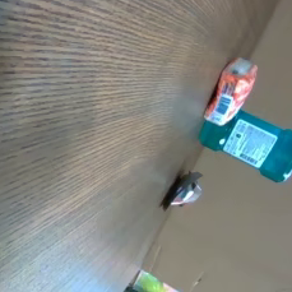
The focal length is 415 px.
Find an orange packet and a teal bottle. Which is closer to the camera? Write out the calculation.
Orange packet: at (233, 87), depth ≈ 46.1 cm
Teal bottle: at (254, 144), depth ≈ 54.7 cm
Depths: 46.1 < 54.7
Closer: orange packet
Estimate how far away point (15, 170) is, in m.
0.135
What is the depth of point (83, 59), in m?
0.138
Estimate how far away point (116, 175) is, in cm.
26.3
